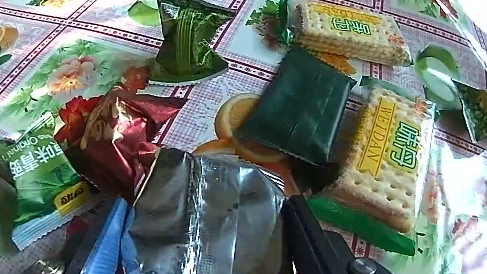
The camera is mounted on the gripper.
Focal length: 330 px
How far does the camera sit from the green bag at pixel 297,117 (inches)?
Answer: ~7 inches.
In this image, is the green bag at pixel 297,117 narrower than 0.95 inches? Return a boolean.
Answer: False
